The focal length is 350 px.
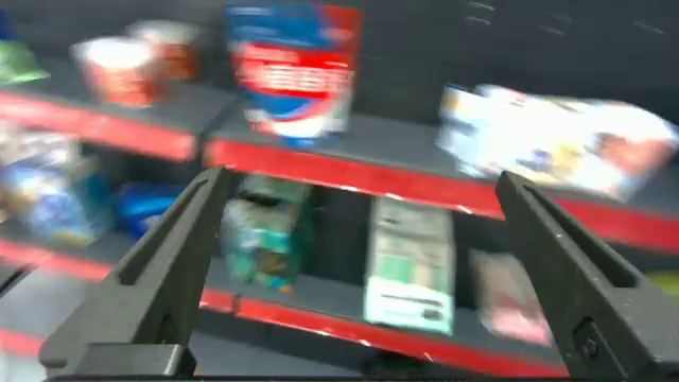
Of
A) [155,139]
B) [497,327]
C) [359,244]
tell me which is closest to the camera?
[155,139]

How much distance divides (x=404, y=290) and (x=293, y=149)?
0.403 m

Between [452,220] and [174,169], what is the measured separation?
2.272 feet

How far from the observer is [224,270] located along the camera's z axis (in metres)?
0.775

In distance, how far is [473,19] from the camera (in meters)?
0.621

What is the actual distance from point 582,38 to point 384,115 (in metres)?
0.375

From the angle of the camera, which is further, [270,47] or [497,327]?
[497,327]

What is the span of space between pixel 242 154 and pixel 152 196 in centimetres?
35.0

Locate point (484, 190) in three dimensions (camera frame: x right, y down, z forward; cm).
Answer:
(19.4, -0.6, 46.5)

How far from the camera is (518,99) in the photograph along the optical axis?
0.427m

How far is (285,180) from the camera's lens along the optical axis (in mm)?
750

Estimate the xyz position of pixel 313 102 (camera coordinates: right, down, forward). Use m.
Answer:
(-0.032, -0.120, 0.458)

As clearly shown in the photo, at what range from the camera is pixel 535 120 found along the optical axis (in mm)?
416

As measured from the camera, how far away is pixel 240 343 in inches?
39.04

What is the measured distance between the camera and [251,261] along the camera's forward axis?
70.6 cm

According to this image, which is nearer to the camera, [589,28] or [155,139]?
[155,139]

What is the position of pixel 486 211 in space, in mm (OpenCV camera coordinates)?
(198, 23, 470)

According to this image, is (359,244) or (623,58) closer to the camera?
(623,58)

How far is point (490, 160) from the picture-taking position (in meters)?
0.451

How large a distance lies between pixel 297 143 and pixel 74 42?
0.568 metres

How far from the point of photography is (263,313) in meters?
0.721

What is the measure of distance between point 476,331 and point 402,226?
0.875 feet

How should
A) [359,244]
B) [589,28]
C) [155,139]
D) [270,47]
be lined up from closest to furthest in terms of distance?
[270,47]
[155,139]
[589,28]
[359,244]
